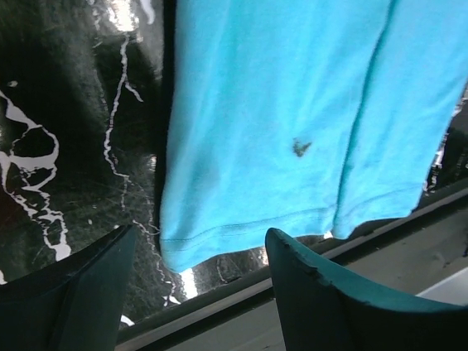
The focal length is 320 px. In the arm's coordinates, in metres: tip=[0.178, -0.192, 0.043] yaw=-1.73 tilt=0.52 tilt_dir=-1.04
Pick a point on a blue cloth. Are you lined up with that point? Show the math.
Blue cloth: at (316, 98)
Where the gripper would land: (178, 204)
Gap right in the picture ≈ 0.082 m
Gap up in the picture ≈ 0.048 m
Picture right, in the arm's axes = (cos(yaw), sin(yaw)) = (cos(-1.73), sin(-1.73)) = (-0.159, -0.987)
Picture up, in the arm's axes = (-sin(yaw), cos(yaw)) = (0.987, -0.159)
Move = gap right * picture right + gap up * picture up = 0.082 * (-0.159, -0.987) + 0.048 * (0.987, -0.159) = (0.034, -0.089) m
New position = tip + move = (0.178, -0.192) + (0.034, -0.089) = (0.212, -0.281) m
Distance to move = sqrt(0.034^2 + (-0.089)^2) = 0.095 m
Lined up (within 0.02 m)? 0.095 >= 0.02, so no
